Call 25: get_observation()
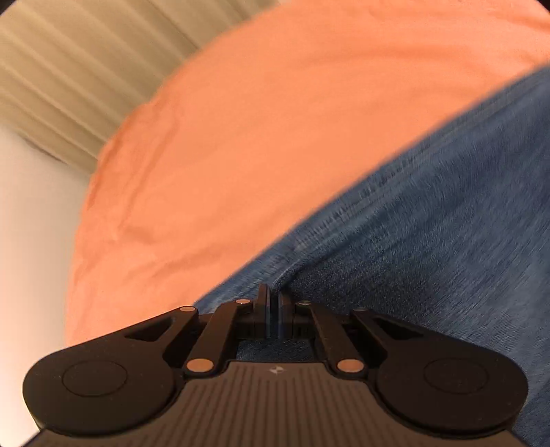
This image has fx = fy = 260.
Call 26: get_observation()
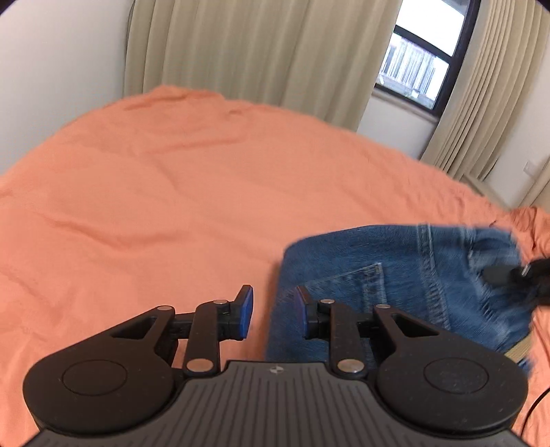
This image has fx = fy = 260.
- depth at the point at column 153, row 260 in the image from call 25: 0.29 m
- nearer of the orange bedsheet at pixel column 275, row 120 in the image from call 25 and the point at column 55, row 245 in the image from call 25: The orange bedsheet at pixel column 275, row 120 in the image from call 25
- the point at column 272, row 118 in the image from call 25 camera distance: 0.28 m
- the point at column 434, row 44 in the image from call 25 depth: 0.21 m
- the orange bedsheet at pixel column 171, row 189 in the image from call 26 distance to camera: 0.34 m
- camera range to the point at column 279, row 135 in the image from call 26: 0.57 m
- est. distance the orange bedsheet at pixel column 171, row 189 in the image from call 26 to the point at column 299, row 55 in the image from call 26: 1.07 m
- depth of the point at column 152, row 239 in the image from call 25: 0.31 m
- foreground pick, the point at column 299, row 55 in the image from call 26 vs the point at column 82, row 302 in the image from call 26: The point at column 82, row 302 in the image from call 26
